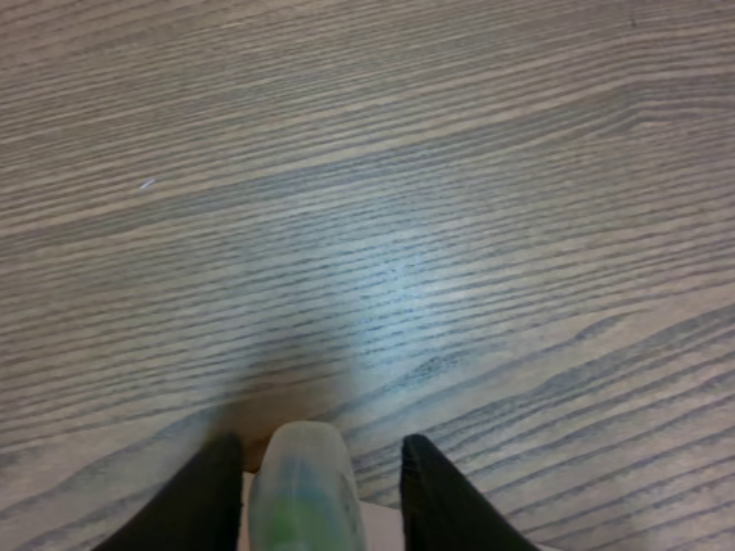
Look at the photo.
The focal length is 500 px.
distance camera to the point at (476, 135) ... 23.1 cm.
the point at (568, 267) distance from lens ... 22.3 cm.
the point at (409, 345) depth (from camera) ... 21.2 cm.
viewer distance to the point at (581, 164) ... 23.3 cm.
the point at (184, 427) range from camera ... 19.8 cm.
the point at (568, 267) / the point at (527, 121) distance ... 6.9 cm.
